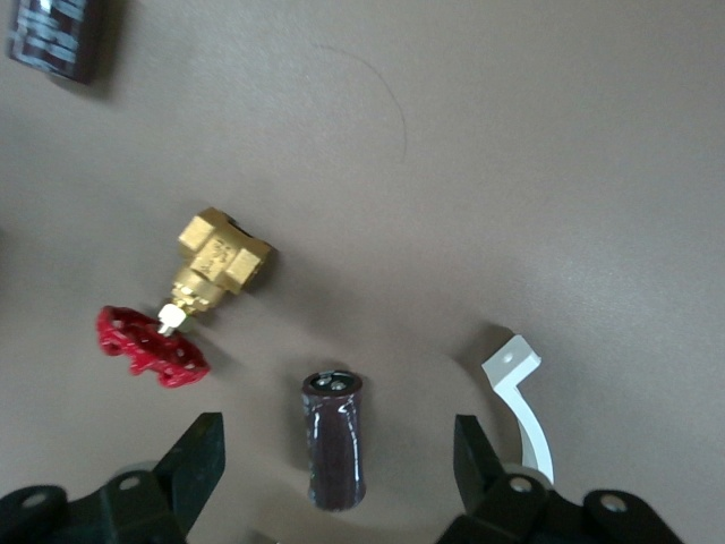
From the camera, how far is the dark brown electrolytic capacitor @ (334,440)?
1. 205 mm
2. 108 mm
1
What does the dark brown electrolytic capacitor @ (334,440) measure lengthwise?
1. 200 mm
2. 116 mm
3. 39 mm
4. 67 mm
4
The dark brown electrolytic capacitor @ (334,440) less wide than 41 mm?
1. Yes
2. No
1
